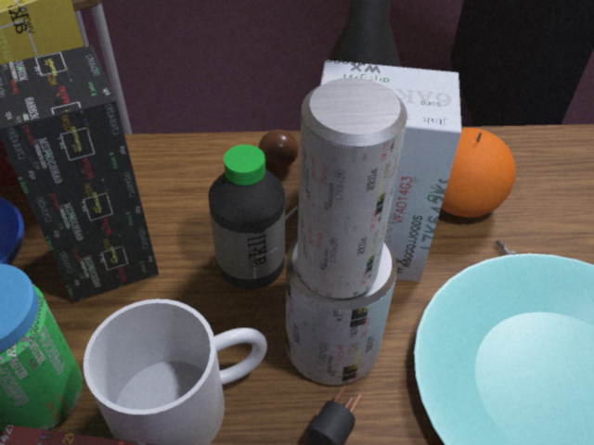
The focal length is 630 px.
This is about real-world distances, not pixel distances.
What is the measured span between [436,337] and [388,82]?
0.650 feet

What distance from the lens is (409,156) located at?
1.429 feet

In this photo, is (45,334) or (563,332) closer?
(45,334)

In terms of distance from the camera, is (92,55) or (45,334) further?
(92,55)

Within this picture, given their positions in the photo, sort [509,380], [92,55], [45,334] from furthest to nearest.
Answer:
[509,380] > [92,55] > [45,334]

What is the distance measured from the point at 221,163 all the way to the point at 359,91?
13.21 inches

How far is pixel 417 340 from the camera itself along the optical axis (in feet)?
1.57

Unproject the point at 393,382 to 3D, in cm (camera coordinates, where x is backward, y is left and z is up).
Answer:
(-47.7, -7.3, -12.2)

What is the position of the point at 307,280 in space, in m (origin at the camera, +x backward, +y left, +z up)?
(-0.391, -0.007, -0.036)

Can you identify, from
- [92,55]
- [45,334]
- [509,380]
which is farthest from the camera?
[509,380]

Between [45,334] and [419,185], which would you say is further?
[419,185]

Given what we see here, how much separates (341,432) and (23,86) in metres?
0.31

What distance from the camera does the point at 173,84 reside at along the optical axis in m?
2.07

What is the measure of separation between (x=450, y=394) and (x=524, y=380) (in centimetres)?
6.4

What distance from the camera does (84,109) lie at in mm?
396

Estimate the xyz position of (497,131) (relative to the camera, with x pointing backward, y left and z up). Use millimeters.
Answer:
(-676, -216, 99)

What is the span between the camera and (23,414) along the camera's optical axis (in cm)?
41.7

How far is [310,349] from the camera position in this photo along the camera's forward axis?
0.44 m

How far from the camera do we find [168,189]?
0.61m

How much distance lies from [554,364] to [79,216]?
0.38 m

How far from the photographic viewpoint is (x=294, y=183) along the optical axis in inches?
24.34

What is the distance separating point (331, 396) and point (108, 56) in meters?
1.44

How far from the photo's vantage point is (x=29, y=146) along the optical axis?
0.40 meters
